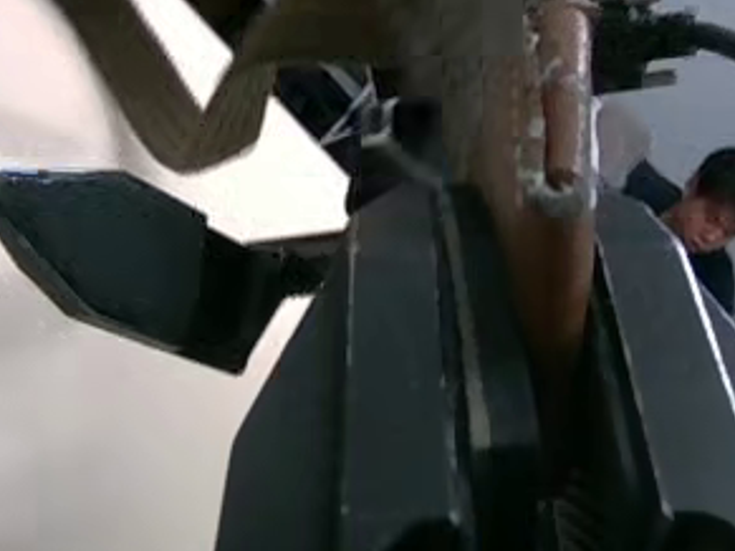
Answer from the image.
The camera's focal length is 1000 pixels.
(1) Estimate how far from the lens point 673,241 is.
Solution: About 0.073m from the camera.
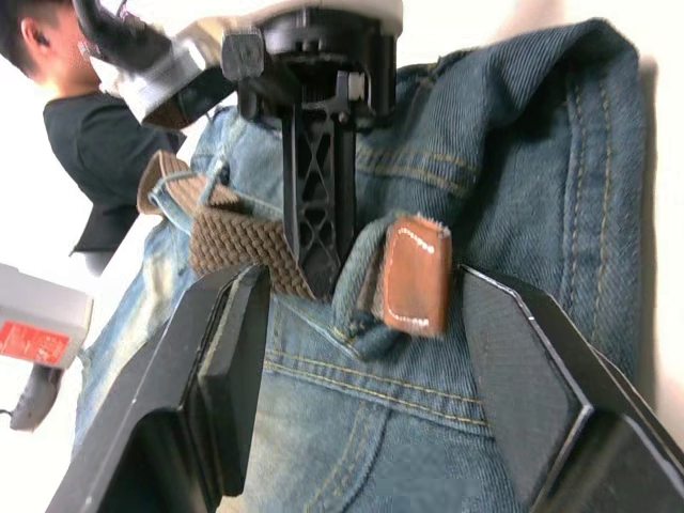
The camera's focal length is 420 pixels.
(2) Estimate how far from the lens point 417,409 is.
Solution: About 0.122m from the camera.
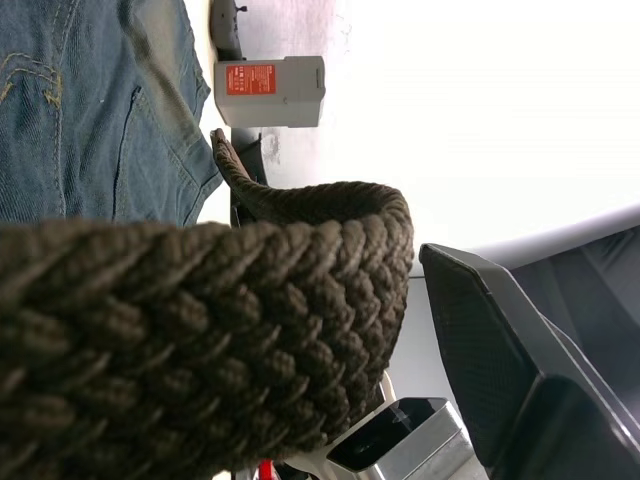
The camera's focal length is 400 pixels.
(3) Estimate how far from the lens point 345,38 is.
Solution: About 0.720m from the camera.
